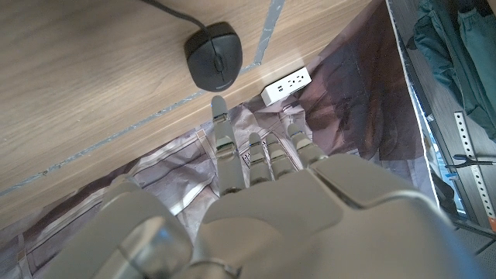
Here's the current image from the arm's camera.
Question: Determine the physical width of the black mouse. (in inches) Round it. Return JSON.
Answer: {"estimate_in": 2}

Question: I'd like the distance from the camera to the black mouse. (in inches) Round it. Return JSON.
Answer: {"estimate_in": 6}

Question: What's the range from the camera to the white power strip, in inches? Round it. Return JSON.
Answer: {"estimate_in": 20}

